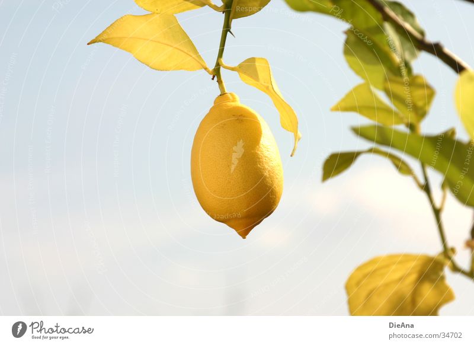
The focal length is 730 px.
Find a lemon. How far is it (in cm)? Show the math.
Position in the image: (236, 165)
Edge pixels: (225, 94), (246, 235)
Size in pixels = √((246 − 225)² + (235 − 94)²) = 143 px
Real size ≈ 9.3 cm
Distance from the camera = focal length × real size / size in pixels = 730 × 9.3 / 143 = 47.5 cm
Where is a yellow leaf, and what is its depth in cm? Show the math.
Position in the image: (154, 41)
Edge pixels: (108, 27), (208, 69)
Size in pixels = √((208 − 108)² + (69 − 27)²) = 108 px
Real size ≈ 7.2 cm
Distance from the camera = focal length × real size / size in pixels = 730 × 7.2 / 108 = 48.7 cm
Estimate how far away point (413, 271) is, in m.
0.460
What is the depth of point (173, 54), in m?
0.489
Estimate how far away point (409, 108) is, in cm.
47.1
